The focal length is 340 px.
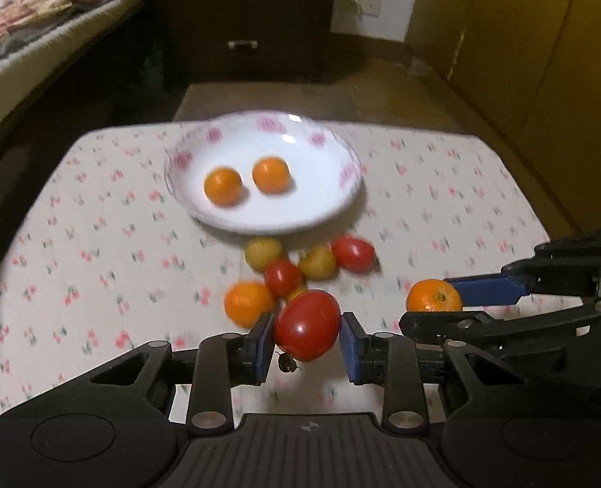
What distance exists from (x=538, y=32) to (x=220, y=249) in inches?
36.51

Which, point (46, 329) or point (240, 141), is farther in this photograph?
point (240, 141)

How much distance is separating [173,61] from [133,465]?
1.14m

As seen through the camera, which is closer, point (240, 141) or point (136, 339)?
point (136, 339)

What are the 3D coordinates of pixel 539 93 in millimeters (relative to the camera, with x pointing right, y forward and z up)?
(613, 636, 391)

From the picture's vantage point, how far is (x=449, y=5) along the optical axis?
90.5cm

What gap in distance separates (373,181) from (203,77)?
2.921ft

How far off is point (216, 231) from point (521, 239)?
12.57 inches

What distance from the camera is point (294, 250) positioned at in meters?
0.28

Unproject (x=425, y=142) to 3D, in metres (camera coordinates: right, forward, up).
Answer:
(0.161, 0.400, 0.132)

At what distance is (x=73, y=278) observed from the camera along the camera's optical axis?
0.23 metres

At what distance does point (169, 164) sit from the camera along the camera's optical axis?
0.948 feet

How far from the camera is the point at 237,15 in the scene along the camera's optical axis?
834mm

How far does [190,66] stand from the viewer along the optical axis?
94.1cm

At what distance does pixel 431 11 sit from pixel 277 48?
0.67m

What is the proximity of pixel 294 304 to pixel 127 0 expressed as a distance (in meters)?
0.83

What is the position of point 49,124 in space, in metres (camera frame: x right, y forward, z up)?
(-0.358, 0.353, 0.168)

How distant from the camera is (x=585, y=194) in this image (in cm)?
55.2

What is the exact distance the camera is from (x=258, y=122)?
362 millimetres

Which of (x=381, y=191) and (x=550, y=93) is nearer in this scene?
(x=381, y=191)

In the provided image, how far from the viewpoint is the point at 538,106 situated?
651mm

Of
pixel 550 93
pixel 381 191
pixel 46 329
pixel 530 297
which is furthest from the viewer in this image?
pixel 550 93

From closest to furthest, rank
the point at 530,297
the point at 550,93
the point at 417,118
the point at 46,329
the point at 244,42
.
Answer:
the point at 46,329 → the point at 530,297 → the point at 550,93 → the point at 244,42 → the point at 417,118
